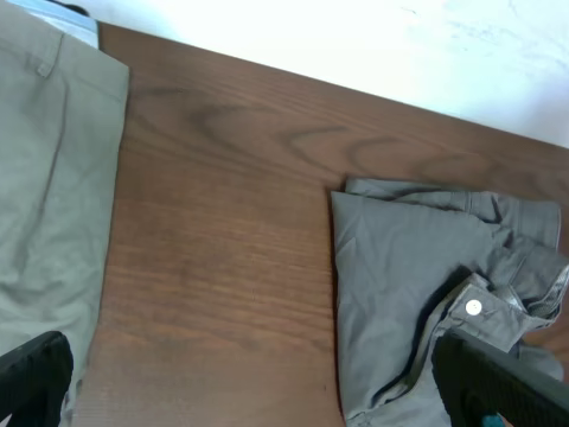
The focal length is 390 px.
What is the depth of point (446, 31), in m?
0.44
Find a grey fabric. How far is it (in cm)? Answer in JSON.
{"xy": [442, 248], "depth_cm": 46.9}
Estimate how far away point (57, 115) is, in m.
0.36
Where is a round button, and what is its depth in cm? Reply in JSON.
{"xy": [473, 306], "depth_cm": 42.7}
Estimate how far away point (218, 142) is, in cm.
45.2
